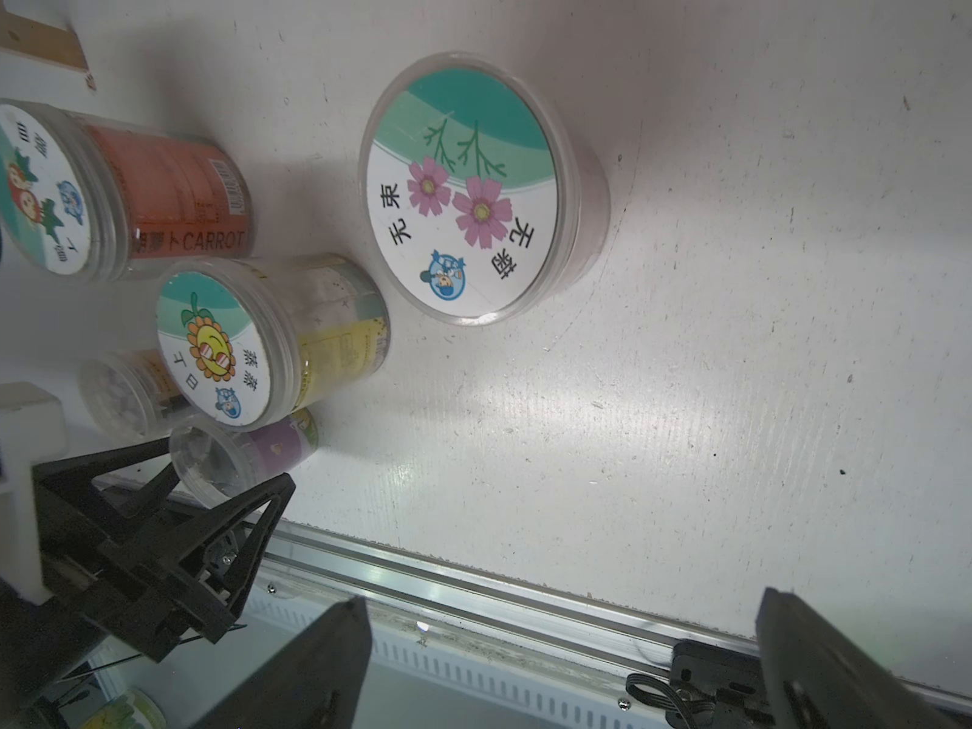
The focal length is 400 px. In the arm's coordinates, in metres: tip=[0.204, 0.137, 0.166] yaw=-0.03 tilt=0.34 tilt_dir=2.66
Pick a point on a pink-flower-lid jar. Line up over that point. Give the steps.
Pink-flower-lid jar: pixel (465, 189)
Spot straight below the gripper: (621, 390)
Gap right in the image ≈ -0.049 m
Gap up in the image ≈ 0.093 m
Image right, in the arm's axes = (cos(yaw), sin(yaw)) = (cos(-0.03), sin(-0.03)) = (1.000, -0.030)
Image up, in the arm's axes = (-sin(yaw), cos(yaw)) = (0.030, 1.000)
Move = gap right * image right + gap up * image up = -0.049 * (1.000, -0.030) + 0.093 * (0.030, 1.000) = (-0.046, 0.094) m
Goal = tip + move = (0.204, 0.137) + (-0.046, 0.094) = (0.158, 0.231) m
Length of the move = sqrt((-0.046)^2 + 0.094^2) = 0.105 m
Lined up before moving (within 0.02 m)? 0.105 >= 0.02, so no
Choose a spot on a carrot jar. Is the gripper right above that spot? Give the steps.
Carrot jar: pixel (176, 201)
Spot straight below the gripper: (621, 390)
Gap right in the image ≈ -0.251 m
Gap up in the image ≈ 0.096 m
Image right, in the arm's axes = (cos(yaw), sin(yaw)) = (cos(-0.03), sin(-0.03)) = (1.000, -0.030)
Image up, in the arm's axes = (-sin(yaw), cos(yaw)) = (0.030, 1.000)
Move = gap right * image right + gap up * image up = -0.251 * (1.000, -0.030) + 0.096 * (0.030, 1.000) = (-0.248, 0.104) m
Goal = tip + move = (0.204, 0.137) + (-0.248, 0.104) = (-0.044, 0.241) m
Length of the move = sqrt((-0.248)^2 + 0.104^2) = 0.269 m
Lined up (within 0.02 m)? 0.269 >= 0.02, so no
